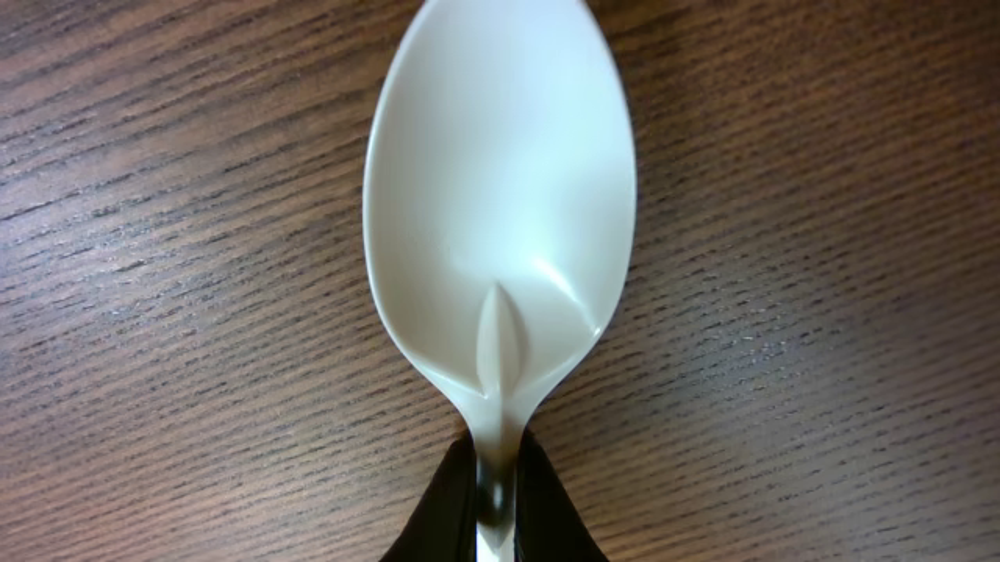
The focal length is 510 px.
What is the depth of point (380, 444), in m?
0.095
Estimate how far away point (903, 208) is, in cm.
8.1
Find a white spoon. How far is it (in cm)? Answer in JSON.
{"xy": [497, 195], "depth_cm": 7.7}
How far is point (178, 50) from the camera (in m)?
0.071
